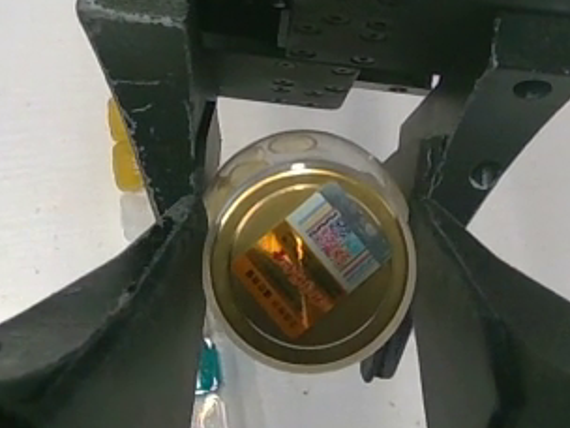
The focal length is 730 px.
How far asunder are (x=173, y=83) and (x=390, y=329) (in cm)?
6.6

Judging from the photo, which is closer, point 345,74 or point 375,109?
point 345,74

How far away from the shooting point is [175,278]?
113 mm

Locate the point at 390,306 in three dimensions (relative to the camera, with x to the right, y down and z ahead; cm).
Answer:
(2.0, 1.7, 13.6)

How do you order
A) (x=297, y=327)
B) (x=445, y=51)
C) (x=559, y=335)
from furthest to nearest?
(x=445, y=51) > (x=297, y=327) > (x=559, y=335)

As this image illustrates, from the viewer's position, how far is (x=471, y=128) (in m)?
0.16

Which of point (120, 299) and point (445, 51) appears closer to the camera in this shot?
point (120, 299)

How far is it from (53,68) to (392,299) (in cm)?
37.1

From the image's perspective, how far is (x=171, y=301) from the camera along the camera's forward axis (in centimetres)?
11.0

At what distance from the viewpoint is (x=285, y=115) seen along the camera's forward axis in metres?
0.45

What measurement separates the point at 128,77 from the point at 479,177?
84 mm

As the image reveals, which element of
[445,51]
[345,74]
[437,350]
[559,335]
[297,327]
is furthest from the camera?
[345,74]

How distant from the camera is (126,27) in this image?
5.32 inches

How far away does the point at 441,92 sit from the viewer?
0.18 m

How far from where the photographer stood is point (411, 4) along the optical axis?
0.460 ft

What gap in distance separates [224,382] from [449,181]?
268mm

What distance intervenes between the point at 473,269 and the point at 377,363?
0.376 feet

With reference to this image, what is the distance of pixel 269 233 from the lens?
0.14m

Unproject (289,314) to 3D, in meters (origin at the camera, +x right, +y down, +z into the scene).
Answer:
(0.001, 0.018, 0.136)

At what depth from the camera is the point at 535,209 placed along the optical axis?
1.447ft

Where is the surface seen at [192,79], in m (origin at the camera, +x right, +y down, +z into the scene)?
(-0.019, -0.028, 0.152)

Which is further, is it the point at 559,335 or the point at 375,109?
the point at 375,109

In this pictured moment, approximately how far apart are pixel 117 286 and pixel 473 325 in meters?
0.05
